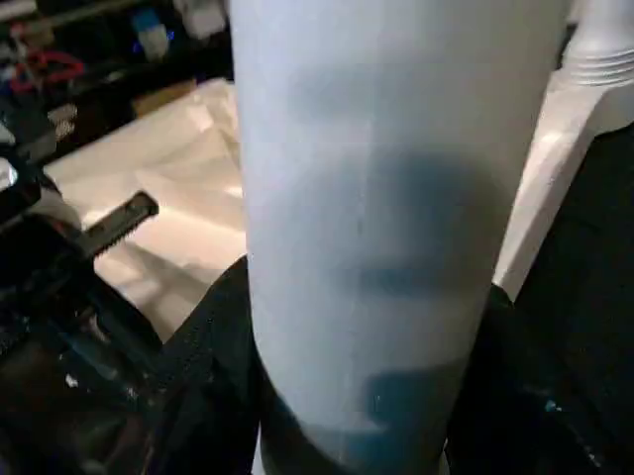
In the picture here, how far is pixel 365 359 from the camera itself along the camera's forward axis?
62 mm

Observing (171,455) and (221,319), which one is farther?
(221,319)

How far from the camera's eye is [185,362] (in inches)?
2.60

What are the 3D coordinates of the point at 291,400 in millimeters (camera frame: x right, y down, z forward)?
(-5, 29, 72)

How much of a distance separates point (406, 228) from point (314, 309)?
0.75 inches

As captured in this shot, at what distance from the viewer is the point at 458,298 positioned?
60mm

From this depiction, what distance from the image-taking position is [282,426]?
2.99 inches

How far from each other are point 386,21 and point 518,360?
0.057m

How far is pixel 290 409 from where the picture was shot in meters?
0.073

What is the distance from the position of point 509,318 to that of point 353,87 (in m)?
0.054

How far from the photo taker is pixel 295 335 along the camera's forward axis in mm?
64

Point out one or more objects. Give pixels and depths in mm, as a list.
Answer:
- leg (386, 199): 51 mm

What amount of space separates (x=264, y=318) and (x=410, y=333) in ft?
0.081

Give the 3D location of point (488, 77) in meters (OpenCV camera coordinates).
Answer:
(0.020, -0.019, 0.045)

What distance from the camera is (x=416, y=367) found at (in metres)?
0.064

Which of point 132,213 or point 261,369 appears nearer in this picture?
point 261,369

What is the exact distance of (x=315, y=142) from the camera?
49mm

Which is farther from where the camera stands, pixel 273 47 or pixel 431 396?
pixel 431 396
